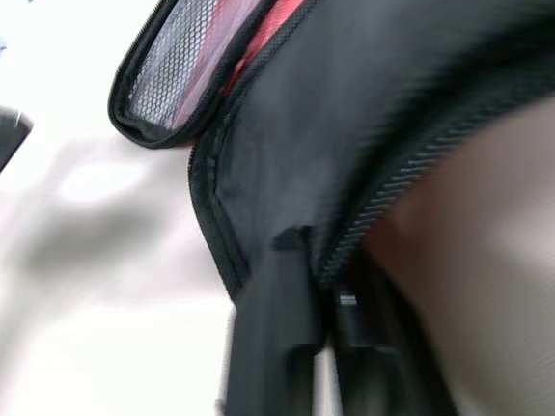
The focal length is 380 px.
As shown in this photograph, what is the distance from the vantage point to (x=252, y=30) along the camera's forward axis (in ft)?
0.493

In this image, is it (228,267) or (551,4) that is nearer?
(551,4)

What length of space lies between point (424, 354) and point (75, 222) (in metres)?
0.213

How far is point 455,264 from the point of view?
105 millimetres

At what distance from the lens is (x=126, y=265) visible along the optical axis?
18.1 centimetres

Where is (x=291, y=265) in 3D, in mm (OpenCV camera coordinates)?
(3, 11, 72)

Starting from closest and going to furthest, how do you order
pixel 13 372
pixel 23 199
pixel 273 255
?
pixel 273 255 → pixel 13 372 → pixel 23 199

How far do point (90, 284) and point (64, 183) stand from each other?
9.1cm

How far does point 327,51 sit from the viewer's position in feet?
0.369

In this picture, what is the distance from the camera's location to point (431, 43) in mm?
85

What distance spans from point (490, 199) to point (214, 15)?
0.132 meters

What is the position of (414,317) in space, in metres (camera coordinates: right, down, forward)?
(0.025, 0.020, 0.069)

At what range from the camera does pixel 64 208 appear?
234 millimetres

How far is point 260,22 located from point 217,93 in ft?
0.106

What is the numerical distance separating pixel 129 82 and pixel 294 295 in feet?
0.552

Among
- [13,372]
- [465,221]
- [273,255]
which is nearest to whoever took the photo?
[273,255]

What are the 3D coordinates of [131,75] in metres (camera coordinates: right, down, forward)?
(-0.074, -0.068, 0.191)

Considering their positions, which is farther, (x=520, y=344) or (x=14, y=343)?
(x=14, y=343)

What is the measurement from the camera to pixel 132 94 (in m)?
0.191

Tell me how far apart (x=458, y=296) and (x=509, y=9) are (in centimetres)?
7.0

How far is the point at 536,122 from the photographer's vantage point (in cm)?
10.4

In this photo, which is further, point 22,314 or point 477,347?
point 22,314

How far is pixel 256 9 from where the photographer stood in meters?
0.149
